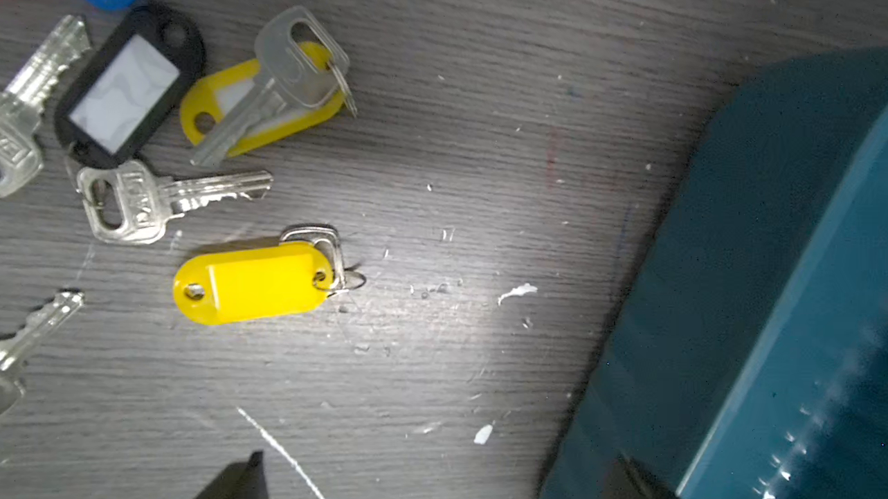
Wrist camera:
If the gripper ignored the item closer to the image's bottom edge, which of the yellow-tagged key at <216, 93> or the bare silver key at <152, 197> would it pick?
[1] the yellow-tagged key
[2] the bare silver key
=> [1] the yellow-tagged key
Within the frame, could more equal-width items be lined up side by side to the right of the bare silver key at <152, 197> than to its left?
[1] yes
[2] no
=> [1] yes
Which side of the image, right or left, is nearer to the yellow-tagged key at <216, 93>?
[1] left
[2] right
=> [1] left
